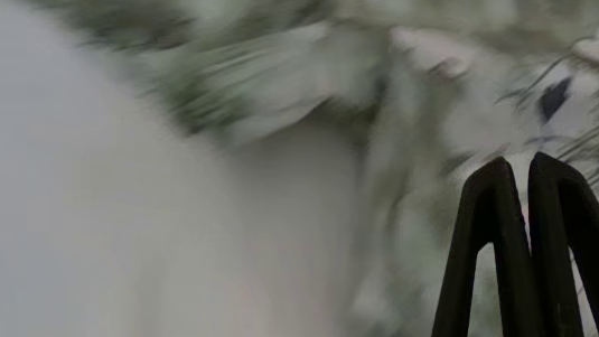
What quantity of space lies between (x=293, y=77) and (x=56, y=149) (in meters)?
0.10

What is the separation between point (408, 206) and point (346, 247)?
33 mm

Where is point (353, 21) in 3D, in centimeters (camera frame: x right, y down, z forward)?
(2.5, -6.5, 33.1)

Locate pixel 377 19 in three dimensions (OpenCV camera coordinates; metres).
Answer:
(0.037, -0.070, 0.347)

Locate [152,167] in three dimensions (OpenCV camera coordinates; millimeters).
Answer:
(-59, 0, 321)

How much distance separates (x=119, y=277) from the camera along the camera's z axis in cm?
30.2

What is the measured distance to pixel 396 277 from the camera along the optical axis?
307 millimetres

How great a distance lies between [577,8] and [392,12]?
106 mm

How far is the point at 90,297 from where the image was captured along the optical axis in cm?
29.7

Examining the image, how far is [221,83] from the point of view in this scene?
0.972 ft

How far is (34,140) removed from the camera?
31.7 centimetres

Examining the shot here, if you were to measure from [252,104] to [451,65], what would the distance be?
9.2 centimetres

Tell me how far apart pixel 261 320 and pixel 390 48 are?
0.414ft

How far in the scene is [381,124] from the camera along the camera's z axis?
0.30m

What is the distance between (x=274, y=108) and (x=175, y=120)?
5.5cm

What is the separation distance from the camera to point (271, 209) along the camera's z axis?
32.2 cm

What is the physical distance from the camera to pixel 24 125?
0.32 m

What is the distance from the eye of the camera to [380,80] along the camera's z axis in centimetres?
30.6
